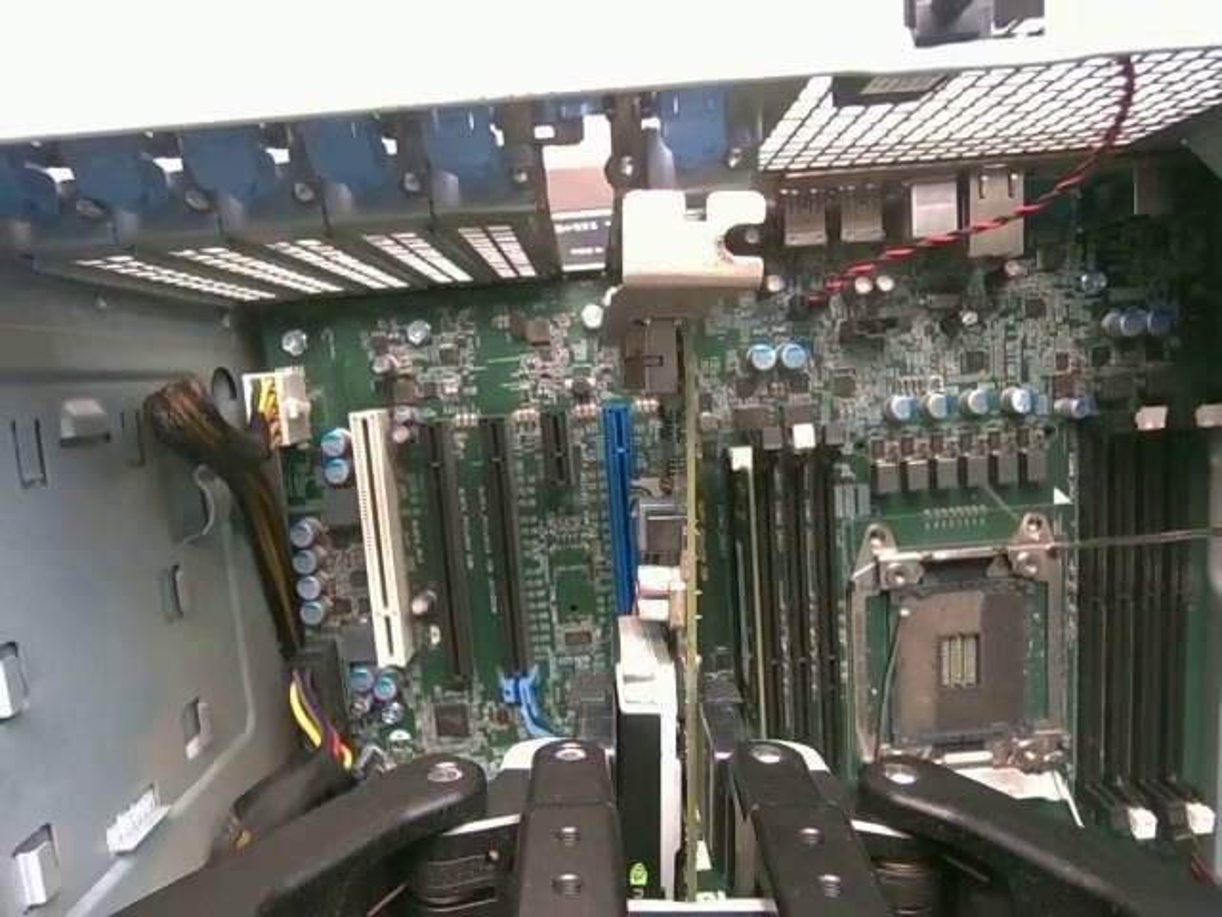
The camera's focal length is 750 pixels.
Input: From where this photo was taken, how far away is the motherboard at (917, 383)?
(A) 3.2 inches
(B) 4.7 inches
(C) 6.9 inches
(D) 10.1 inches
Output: D
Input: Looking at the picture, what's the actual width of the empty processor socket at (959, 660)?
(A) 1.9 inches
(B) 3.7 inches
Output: A
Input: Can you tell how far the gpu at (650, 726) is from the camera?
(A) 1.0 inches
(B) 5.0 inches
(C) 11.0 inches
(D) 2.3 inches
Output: B
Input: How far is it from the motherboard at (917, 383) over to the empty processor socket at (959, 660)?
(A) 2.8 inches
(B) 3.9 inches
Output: B
